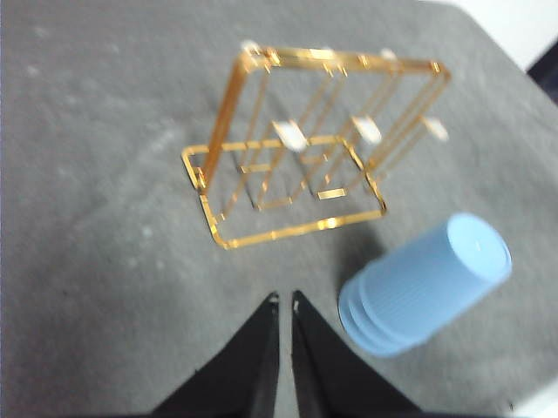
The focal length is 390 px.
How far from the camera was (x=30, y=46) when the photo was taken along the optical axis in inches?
17.59

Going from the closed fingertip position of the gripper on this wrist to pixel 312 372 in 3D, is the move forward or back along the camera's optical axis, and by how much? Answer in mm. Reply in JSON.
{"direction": "back", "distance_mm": 41}

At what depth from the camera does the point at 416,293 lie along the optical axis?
1.021 feet

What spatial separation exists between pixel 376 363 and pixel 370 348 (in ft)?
0.060

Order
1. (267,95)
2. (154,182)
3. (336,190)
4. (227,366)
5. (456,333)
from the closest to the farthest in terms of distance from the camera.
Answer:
(227,366)
(154,182)
(456,333)
(336,190)
(267,95)

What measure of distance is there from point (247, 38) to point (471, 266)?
1.586 ft

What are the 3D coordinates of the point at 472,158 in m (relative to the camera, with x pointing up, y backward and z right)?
(0.083, -0.641, 0.300)

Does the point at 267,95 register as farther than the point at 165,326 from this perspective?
Yes

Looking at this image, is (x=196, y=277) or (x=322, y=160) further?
(x=322, y=160)

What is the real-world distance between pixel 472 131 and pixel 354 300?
46.5 centimetres

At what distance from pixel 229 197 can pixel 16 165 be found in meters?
0.199

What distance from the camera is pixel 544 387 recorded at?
436 millimetres

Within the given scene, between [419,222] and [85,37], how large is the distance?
0.477 meters

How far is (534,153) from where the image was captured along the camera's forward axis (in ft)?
2.367

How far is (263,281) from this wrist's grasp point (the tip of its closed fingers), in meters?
0.268

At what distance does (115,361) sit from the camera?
0.305 meters

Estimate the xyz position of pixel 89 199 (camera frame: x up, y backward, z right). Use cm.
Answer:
(0.9, -37.0, -18.2)

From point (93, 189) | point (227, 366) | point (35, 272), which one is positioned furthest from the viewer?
point (93, 189)

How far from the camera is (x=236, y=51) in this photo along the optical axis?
0.579m

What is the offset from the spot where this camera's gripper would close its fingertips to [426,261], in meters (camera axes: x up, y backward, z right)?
(-0.010, -0.178, 0.106)

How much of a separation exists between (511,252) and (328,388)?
55.9cm

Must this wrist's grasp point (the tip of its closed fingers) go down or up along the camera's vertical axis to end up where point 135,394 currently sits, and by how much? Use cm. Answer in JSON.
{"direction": "down", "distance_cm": 10.9}

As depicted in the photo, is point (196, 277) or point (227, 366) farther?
point (196, 277)

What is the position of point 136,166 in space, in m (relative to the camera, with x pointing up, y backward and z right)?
(0.044, -0.408, -0.153)

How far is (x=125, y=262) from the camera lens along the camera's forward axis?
0.349m

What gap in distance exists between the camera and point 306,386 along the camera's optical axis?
3.71 inches

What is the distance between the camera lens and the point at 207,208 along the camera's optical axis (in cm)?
40.7
